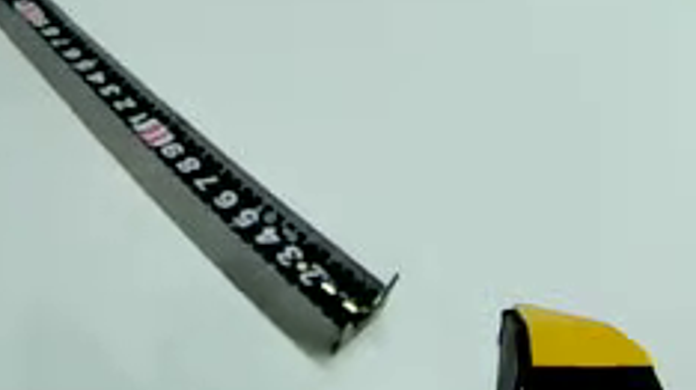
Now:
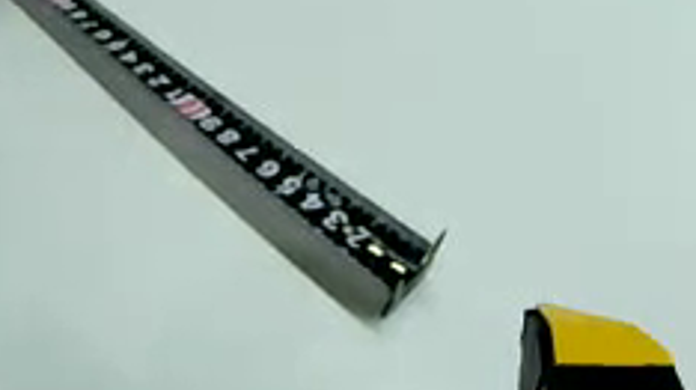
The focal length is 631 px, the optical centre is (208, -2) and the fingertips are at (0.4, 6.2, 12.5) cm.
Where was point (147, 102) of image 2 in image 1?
[111, 126]
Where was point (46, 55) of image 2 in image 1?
[18, 69]
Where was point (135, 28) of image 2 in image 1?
[104, 47]
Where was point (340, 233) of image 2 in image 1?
[294, 270]
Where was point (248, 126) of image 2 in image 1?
[209, 154]
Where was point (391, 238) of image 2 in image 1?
[345, 277]
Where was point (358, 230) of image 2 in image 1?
[312, 267]
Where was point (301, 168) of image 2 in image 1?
[259, 200]
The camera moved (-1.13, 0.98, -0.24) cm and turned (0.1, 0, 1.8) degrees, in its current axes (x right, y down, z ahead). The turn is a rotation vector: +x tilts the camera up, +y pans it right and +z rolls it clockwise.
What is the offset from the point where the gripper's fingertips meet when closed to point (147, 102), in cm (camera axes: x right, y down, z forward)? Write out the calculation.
Same point in image 1: (111, 126)
Lens distortion: small
With the camera's turn undone = (111, 126) rotated by (-0.1, 0, -1.8) degrees = (115, 130)
Shift in x = 115 - 147 = -32 px
Pixels from centre = 115 - 208 = -93 px
Depth = (focal length · move right - pixels from centre · move ahead) / shift = (631 · (-1.13) - (-93) · (-0.24)) / (-32) = (-713.03 - 22.32) / (-32) = -735.35 / (-32) = 23.0 cm
Right of the camera = (x - centre x) · depth / focal length = (147 - 208) · 23.0 / 631 = -2.2 cm
Down from the camera = (y - centre y) · depth / focal length = (102 - (-2)) · 23.0 / 631 = 3.8 cm
From the fingertips = (right, down, depth) - fingertips = (-2.2, 3.8, 23.0) - (0.4, 6.2, 12.5) = (-2.6, -2.4, 10.5) cm
Between the fingers? no
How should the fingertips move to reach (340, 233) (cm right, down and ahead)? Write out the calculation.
Same point in image 1: (294, 270)
Lens distortion: large, but it has little effect on this depth
With the camera's turn undone = (294, 270) rotated by (-0.1, 0, -1.8) degrees = (303, 268)
Shift in x = 303 - 340 = -37 px
Pixels from centre = 303 - 208 = 95 px
Depth = (focal length · move right - pixels from centre · move ahead) / shift = (631 · (-1.13) - 95 · (-0.24)) / (-37) = (-713.03 - (-22.8)) / (-37) = -690.23 / (-37) = 18.7 cm
Right of the camera ≈ 4.2 cm
Down from the camera ≈ 7.4 cm
From the fingertips = (right, down, depth) - fingertips = (4.2, 7.4, 18.7) - (0.4, 6.2, 12.5) = (3.8, 1.2, 6.2) cm
Between the fingers? no
